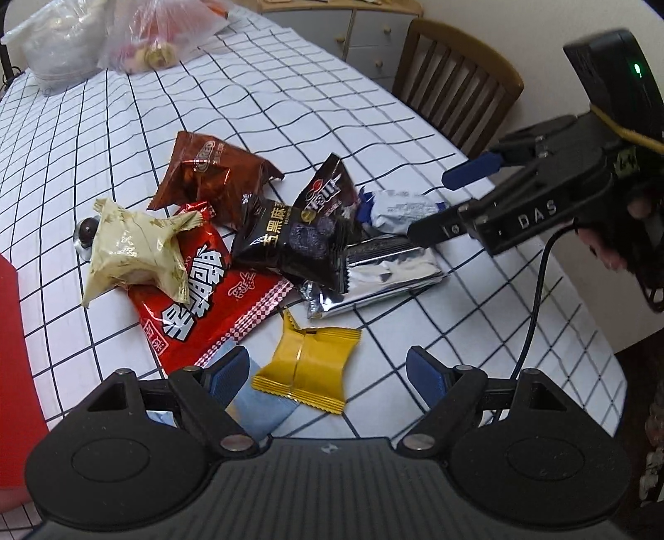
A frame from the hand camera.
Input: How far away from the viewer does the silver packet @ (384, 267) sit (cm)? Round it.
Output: About 22 cm
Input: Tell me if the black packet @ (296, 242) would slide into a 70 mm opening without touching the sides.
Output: Yes
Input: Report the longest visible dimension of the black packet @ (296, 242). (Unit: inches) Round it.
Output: About 3 in
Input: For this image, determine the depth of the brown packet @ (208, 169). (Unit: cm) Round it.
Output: About 20 cm
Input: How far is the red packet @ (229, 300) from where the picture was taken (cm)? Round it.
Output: About 19 cm
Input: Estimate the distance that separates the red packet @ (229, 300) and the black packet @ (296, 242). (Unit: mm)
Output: About 55 mm
